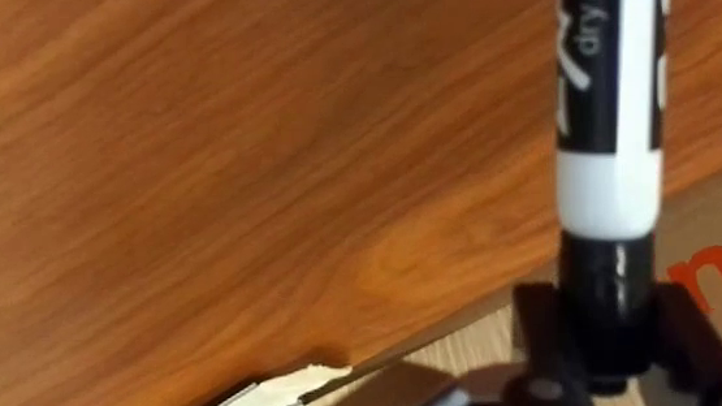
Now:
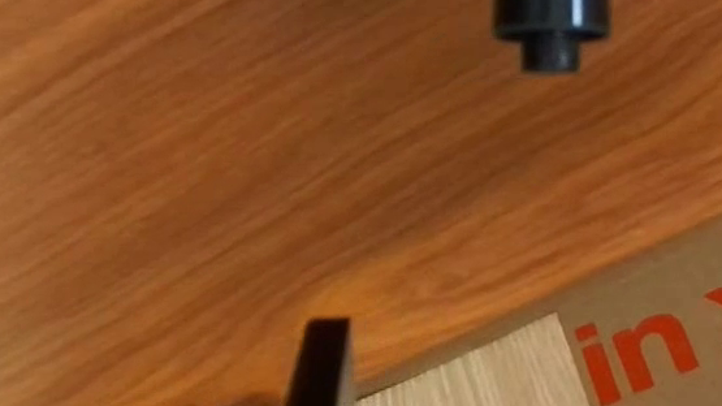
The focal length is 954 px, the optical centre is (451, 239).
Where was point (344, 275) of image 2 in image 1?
[404, 222]
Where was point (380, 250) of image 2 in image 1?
[439, 195]
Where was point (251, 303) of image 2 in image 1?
[316, 255]
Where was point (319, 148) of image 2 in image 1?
[381, 95]
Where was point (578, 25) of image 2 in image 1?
moved
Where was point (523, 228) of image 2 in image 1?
hidden
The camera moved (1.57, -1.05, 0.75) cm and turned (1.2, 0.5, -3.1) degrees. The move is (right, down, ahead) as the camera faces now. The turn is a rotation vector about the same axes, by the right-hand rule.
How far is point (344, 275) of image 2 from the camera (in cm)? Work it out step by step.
Same point in image 1: (404, 222)
Lens distortion: small
With the camera's turn undone = (404, 222) rotated by (-1.2, -0.5, 3.1) degrees = (396, 239)
Shift in x = 396 - 344 = 52 px
Pixels from centre = 396 - 451 = -55 px
Depth = (focal length * move right - pixels from centre * move ahead) / shift = (954 * 1.57 - (-55) * 0.75) / 52 = (1497.78 - (-41.25)) / 52 = 1539.03 / 52 = 29.6 cm
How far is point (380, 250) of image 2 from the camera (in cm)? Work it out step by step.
Same point in image 1: (439, 195)
Lens distortion: small
With the camera's turn undone = (439, 195) rotated by (-1.2, -0.5, 3.1) degrees = (433, 214)
Shift in x = 433 - 380 = 53 px
Pixels from centre = 433 - 451 = -18 px
Depth = (focal length * move right - pixels from centre * move ahead) / shift = (954 * 1.57 - (-18) * 0.75) / 53 = (1497.78 - (-13.5)) / 53 = 1511.28 / 53 = 28.5 cm
